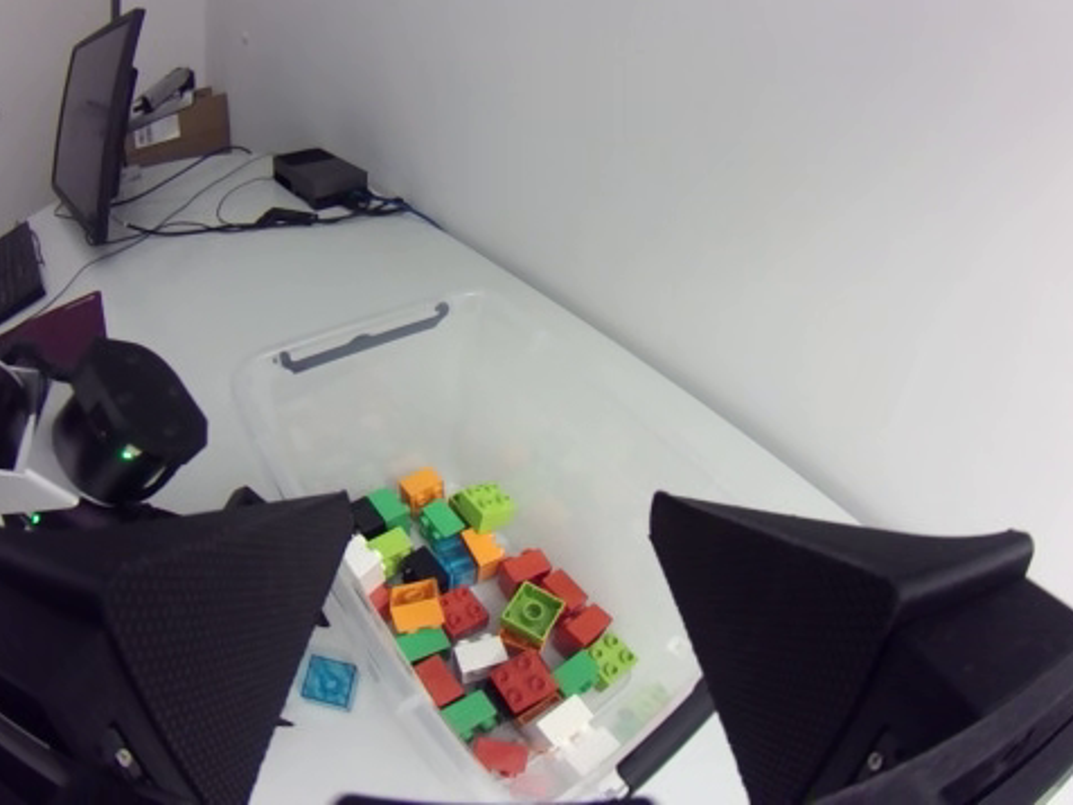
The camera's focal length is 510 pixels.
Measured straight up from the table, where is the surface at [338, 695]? 1.9 cm
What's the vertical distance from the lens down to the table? 35.9 cm
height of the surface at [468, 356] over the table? 12.9 cm
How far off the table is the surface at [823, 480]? 0.0 cm
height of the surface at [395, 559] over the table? 3.0 cm
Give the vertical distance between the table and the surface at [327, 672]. 2.2 cm
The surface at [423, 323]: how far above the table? 16.2 cm
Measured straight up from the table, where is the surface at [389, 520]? 3.6 cm
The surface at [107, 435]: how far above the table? 21.8 cm
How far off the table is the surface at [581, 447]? 13.2 cm
